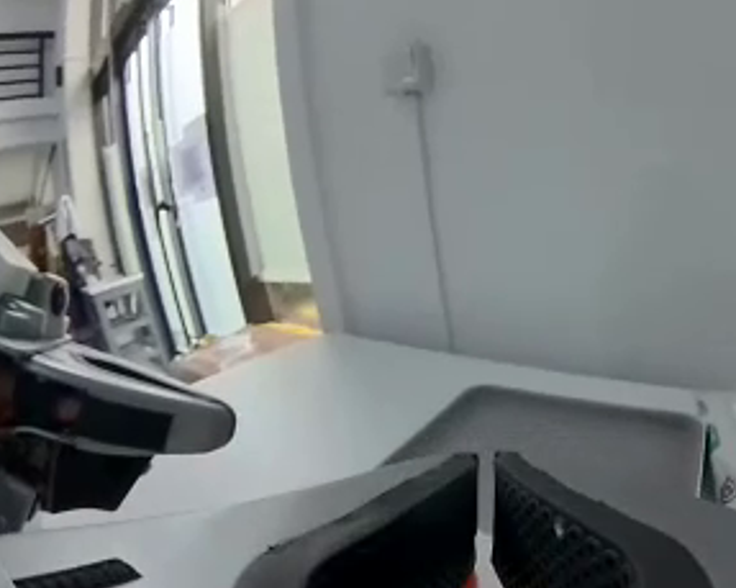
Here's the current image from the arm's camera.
How far does the camera sit from point (534, 88)? Use centimeters. Number only. 49.2
Along the viewing direction, how far away is point (621, 371)? Use centimeters. Number only. 51.2
Could you estimate how far point (460, 24) is from the camera? Use centimeters. Number only. 54.4
Tell me whether point (196, 299) is closer to the camera than point (524, 509). nope
How far away does point (547, 44) sit from the point where this was shot? Use centimeters. Number only. 45.8
